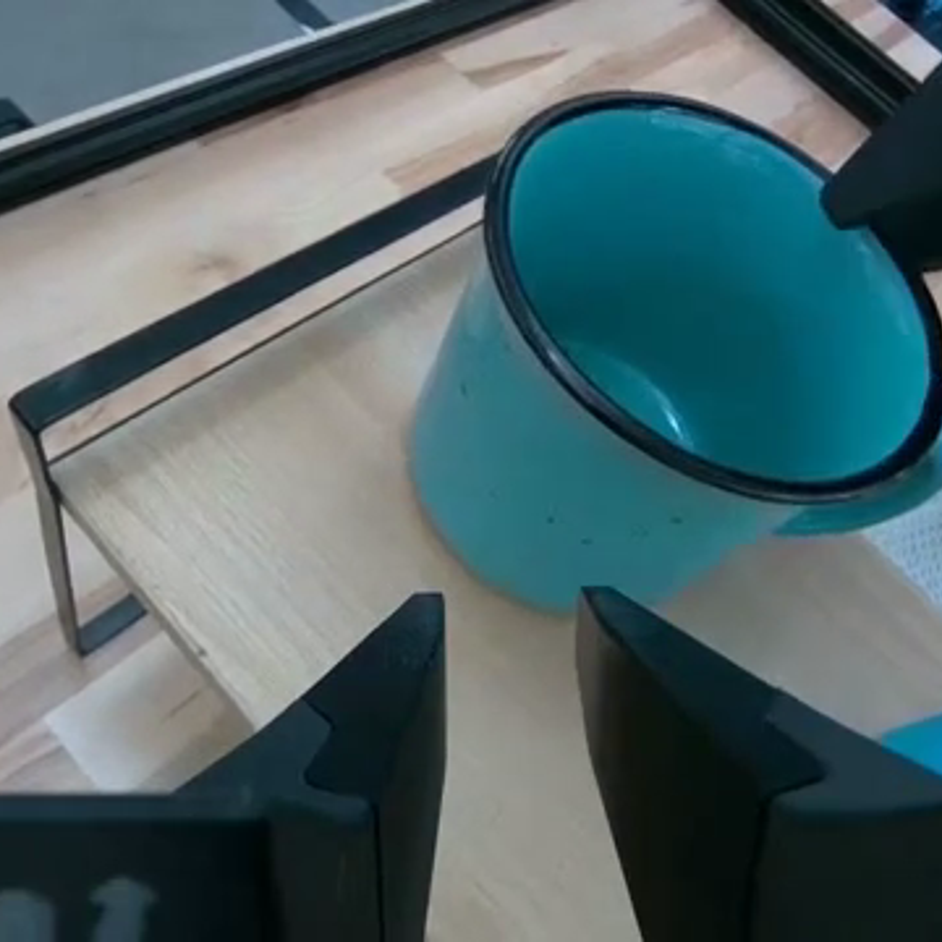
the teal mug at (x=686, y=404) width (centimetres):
12.8
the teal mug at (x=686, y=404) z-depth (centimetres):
24.3
